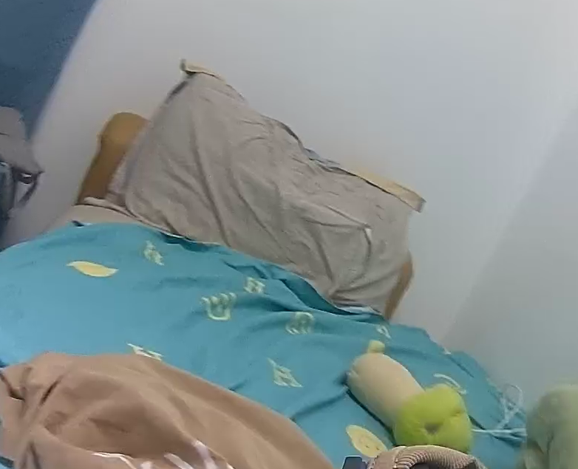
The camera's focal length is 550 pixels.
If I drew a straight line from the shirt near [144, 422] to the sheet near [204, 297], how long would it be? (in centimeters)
45.5 centimeters.
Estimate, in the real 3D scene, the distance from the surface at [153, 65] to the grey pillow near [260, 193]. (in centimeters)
44.9 centimeters.
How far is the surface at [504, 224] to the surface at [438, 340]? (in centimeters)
39.2 centimeters.
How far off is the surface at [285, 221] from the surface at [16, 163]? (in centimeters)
57.1 centimeters.
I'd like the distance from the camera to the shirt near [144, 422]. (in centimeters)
31.9 centimeters.
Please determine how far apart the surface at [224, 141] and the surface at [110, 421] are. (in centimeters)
87.0 centimeters.
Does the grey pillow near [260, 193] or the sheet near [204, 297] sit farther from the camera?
The grey pillow.
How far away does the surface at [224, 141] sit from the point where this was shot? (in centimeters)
113.1 centimeters.
